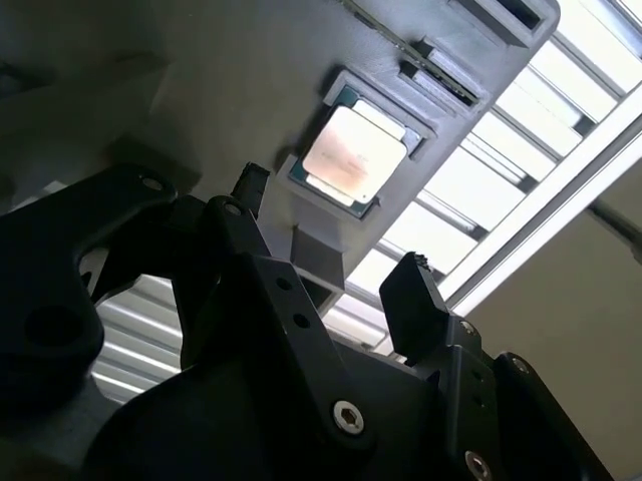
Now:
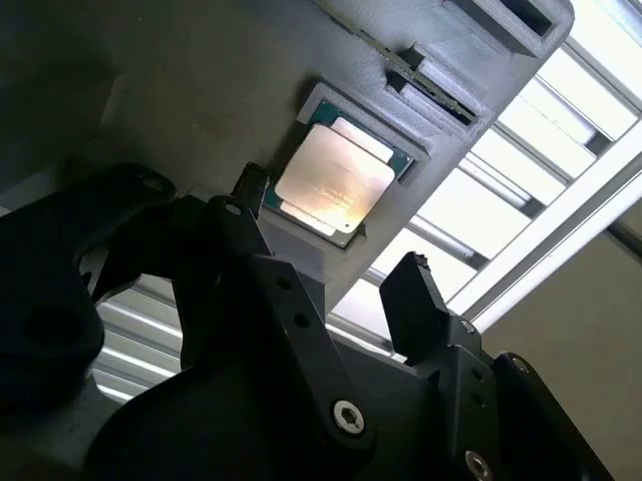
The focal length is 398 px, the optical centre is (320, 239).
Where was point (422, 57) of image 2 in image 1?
[432, 48]
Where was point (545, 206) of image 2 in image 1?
[537, 183]
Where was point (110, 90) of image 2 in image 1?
[162, 76]
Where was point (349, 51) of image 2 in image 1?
[368, 43]
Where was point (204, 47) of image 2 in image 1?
[244, 39]
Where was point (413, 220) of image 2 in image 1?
[421, 195]
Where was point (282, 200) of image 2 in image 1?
[308, 173]
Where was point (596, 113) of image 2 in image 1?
[582, 98]
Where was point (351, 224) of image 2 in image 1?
[368, 195]
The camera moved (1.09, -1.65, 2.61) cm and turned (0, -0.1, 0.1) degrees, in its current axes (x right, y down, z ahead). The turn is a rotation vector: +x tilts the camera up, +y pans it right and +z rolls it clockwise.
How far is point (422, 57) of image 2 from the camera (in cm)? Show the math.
In image 1: (432, 48)
Lens distortion: small
With the camera's turn undone = (432, 48) rotated by (0, 0.1, -0.1) degrees = (432, 48)
Disparity in x = 432 - 422 = 10 px
Pixels from centre = 432 - 320 = 112 px
Depth = (focal length * move right - pixels from centre * move ahead) / disparity = (398 * 1.09 - 112 * 2.61) / 10 = (433.82 - 292.32) / 10 = 141.5 / 10 = 14.2 cm
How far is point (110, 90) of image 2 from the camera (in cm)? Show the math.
In image 1: (162, 76)
Lens distortion: small
With the camera's turn undone = (162, 76) rotated by (0, 0.1, -0.1) degrees = (163, 76)
Disparity in x = 163 - 110 = 53 px
Pixels from centre = 163 - 320 = -157 px
Depth = (focal length * move right - pixels from centre * move ahead) / disparity = (398 * 1.09 - (-157) * 2.61) / 53 = (433.82 - (-409.77)) / 53 = 843.59 / 53 = 15.9 cm
